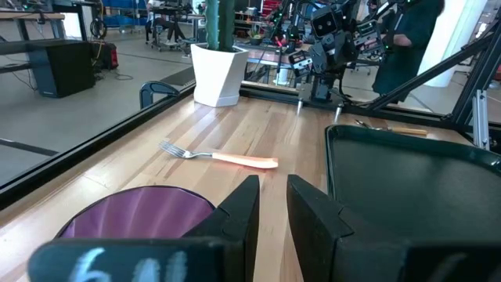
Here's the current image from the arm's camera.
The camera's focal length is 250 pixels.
the fork at (x=261, y=163) depth: 0.417 m
